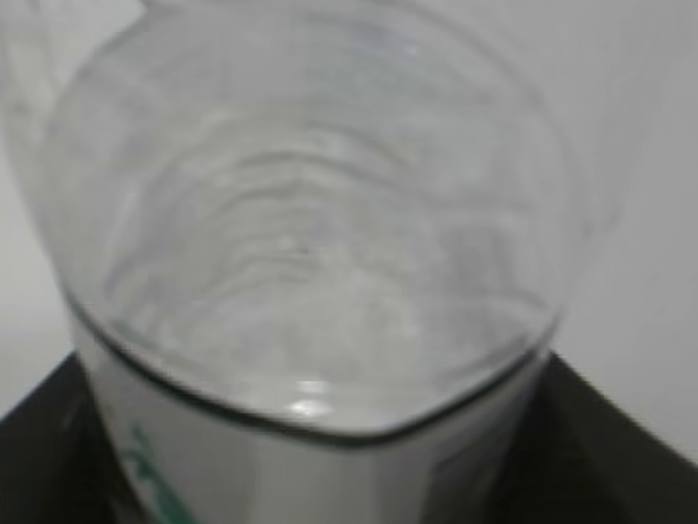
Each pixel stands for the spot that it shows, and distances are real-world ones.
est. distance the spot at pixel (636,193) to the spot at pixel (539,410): 263 mm.
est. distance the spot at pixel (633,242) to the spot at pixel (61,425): 290 mm.
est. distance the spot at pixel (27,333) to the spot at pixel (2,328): 11 mm.
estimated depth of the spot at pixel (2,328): 354 mm.
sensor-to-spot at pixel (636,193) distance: 333 mm.
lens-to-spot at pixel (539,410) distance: 91 mm.
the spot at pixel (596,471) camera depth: 80 mm.
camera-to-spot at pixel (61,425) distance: 87 mm.
